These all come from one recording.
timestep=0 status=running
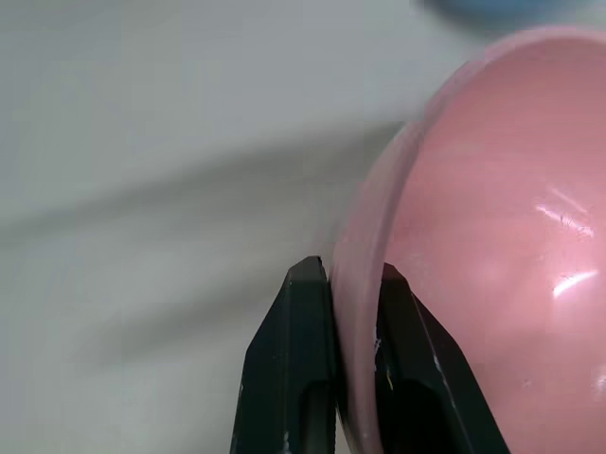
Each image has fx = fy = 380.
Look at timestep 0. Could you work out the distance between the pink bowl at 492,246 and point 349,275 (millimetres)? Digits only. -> 88
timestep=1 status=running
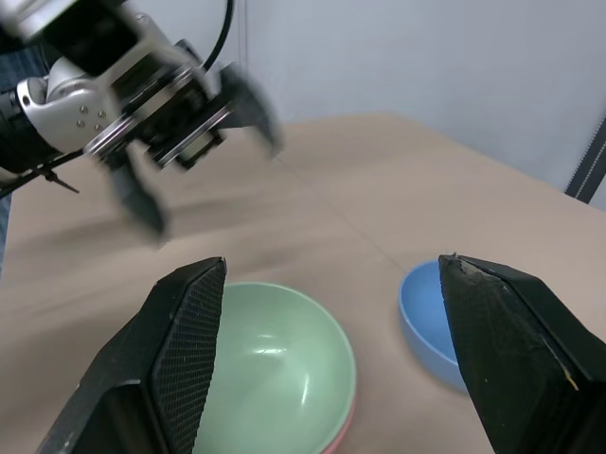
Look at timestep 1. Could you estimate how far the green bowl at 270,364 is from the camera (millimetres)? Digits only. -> 298
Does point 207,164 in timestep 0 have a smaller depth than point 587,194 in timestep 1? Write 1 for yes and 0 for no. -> 1
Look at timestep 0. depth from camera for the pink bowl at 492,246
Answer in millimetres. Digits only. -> 133
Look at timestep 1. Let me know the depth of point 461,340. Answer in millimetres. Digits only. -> 87
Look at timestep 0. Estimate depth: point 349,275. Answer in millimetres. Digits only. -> 68
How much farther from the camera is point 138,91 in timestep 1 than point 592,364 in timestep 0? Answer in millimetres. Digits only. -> 75
